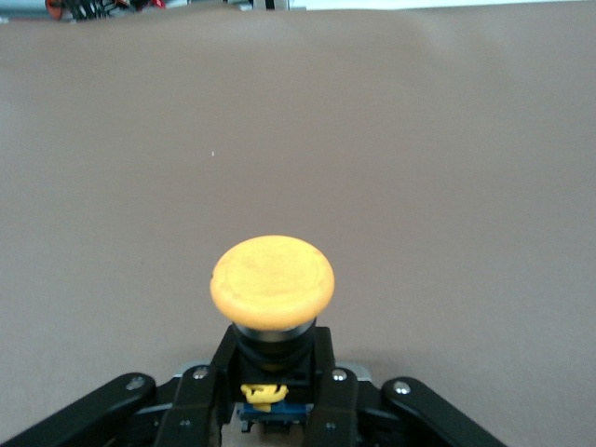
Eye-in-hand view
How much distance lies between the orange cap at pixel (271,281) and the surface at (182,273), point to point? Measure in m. 0.12
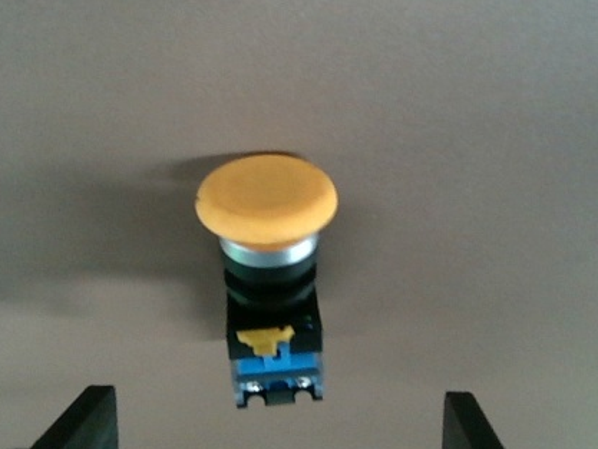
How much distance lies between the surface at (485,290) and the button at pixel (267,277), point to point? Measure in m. 0.10
